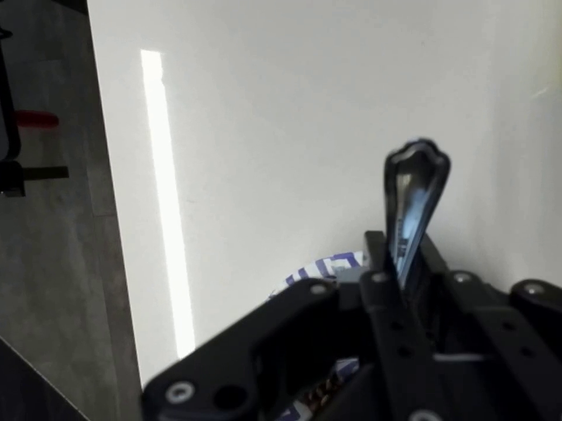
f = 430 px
the camera and the point at (64, 338) more than 720 millimetres apart? Yes or no?
=> yes
Is it more than 100 millimetres from the camera to the point at (365, 147)? Yes or no?
=> yes
Looking at this photo, what's the depth of the point at (274, 193)? Use mm. A rough figure will do. Spell it out.
=> two hundred eighty-eight millimetres
What depth does the camera see the point at (486, 31) at? Use mm. A rough figure will do. Spell it out.
=> two hundred forty-one millimetres
how far away is the point at (465, 109) from the camera in this shot
Use mm. A rough figure will do. Spell it out.
=> two hundred fifty millimetres
Checking: how far is the point at (476, 292) from my camera right now? Use mm. A rough figure will do. Spell it out.
=> one hundred seventeen millimetres
